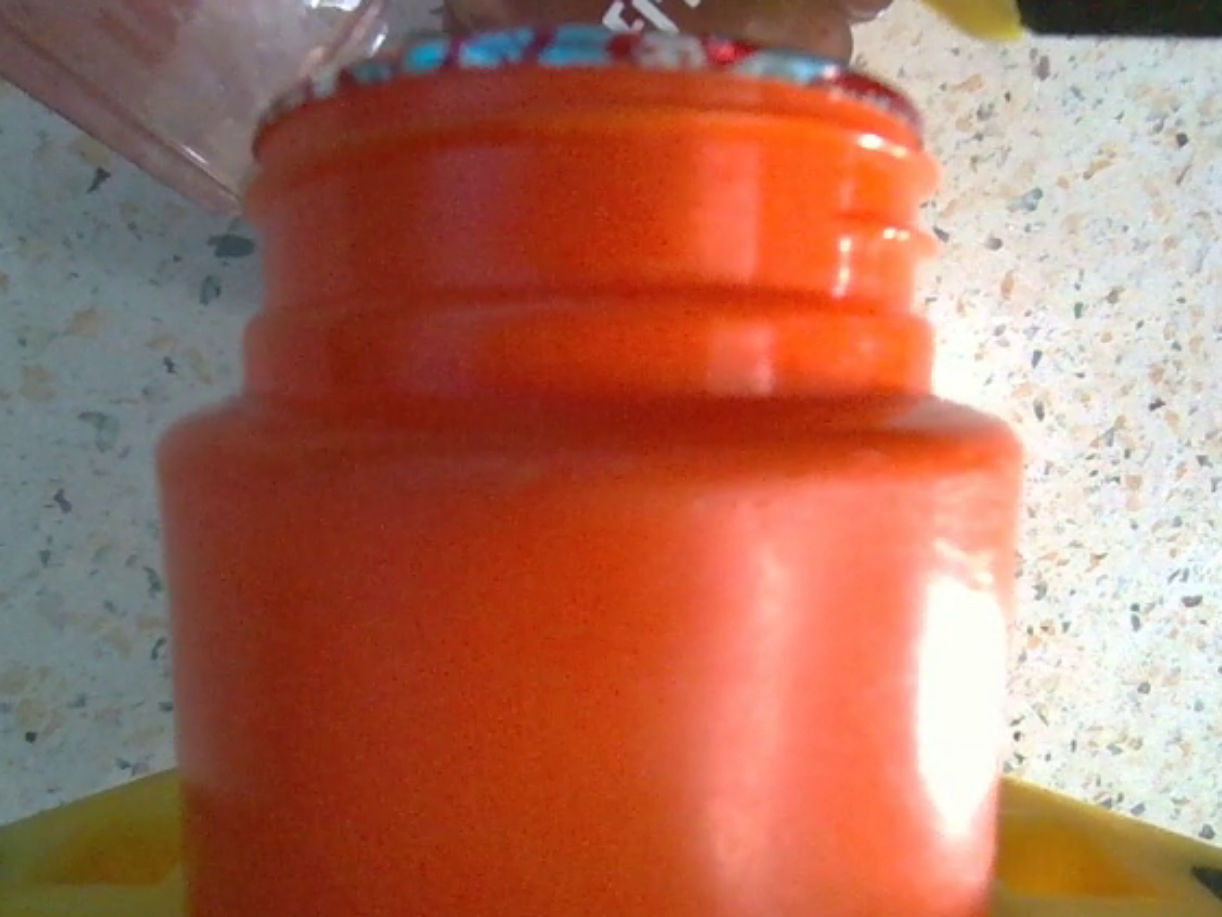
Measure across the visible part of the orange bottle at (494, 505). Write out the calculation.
True size ≈ 5.2 cm
Edges: (165, 505), (1019, 505)
Apparent size = 1019 - 165 = 854 px
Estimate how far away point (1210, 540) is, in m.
0.141
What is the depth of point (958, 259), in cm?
12.3
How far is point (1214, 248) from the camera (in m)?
0.132
